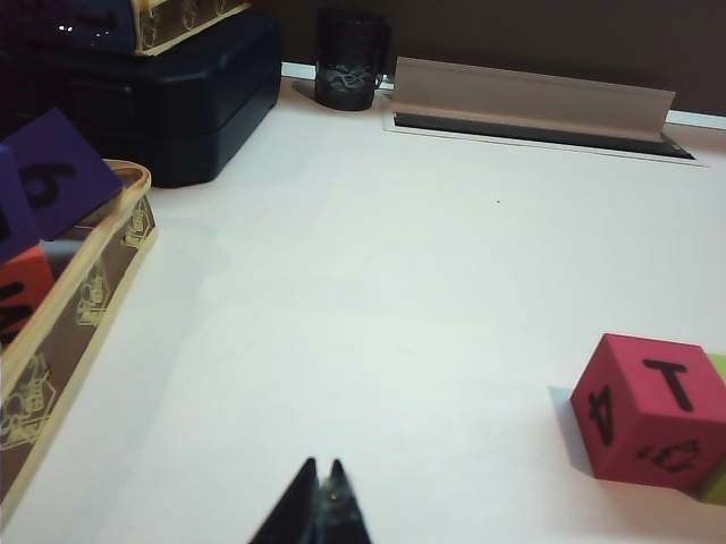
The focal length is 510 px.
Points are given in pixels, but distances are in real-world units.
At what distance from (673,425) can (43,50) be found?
46.7 centimetres

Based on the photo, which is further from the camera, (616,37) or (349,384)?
(616,37)

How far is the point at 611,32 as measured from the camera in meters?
0.677

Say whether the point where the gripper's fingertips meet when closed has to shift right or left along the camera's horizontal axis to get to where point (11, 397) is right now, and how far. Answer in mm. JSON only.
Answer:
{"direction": "left", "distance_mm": 129}

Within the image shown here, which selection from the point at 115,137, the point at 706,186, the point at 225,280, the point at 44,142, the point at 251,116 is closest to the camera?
the point at 44,142

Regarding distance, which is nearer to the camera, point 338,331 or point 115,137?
point 338,331

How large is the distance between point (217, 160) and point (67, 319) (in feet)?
0.751

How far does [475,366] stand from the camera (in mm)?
299

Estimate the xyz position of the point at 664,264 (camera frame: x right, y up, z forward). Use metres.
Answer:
(0.238, 0.007, 0.423)

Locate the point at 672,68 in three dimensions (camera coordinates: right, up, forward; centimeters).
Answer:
(40.9, 28.0, 70.5)

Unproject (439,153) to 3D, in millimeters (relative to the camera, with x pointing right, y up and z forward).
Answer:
(73, 131, 561)

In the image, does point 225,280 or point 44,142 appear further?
point 225,280

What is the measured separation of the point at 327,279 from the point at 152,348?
0.119m

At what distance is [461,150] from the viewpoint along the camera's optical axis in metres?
0.578

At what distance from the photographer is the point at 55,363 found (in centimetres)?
23.3

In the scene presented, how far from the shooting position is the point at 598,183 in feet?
1.782

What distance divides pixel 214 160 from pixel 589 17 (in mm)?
527

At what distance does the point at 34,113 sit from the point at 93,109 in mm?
51

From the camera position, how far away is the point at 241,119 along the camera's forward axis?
480 millimetres

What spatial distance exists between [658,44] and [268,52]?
0.514m

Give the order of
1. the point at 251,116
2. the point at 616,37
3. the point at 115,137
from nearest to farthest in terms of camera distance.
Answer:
the point at 115,137
the point at 251,116
the point at 616,37

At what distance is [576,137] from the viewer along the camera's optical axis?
2.159 feet

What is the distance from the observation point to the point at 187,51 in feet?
1.410

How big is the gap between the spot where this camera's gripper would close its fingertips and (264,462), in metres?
0.152

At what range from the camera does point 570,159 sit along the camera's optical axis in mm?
590

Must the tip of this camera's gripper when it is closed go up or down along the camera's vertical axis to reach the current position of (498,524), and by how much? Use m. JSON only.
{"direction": "down", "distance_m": 0.070}

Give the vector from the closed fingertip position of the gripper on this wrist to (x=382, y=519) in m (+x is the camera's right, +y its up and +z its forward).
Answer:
(0.014, -0.066, 0.123)
